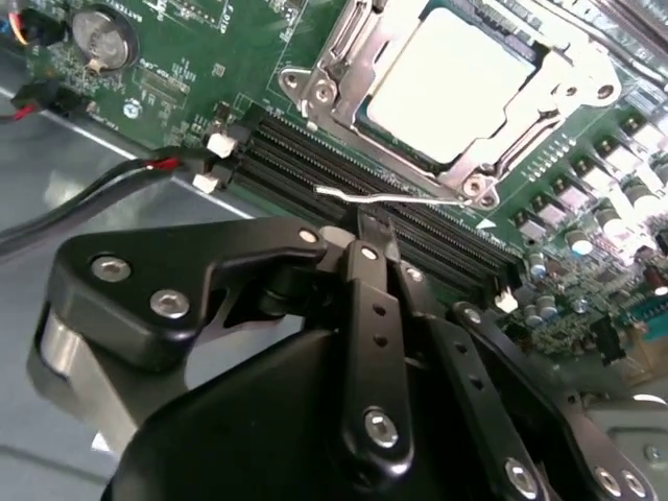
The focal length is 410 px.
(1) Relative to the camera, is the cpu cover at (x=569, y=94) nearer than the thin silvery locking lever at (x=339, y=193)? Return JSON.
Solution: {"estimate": true}
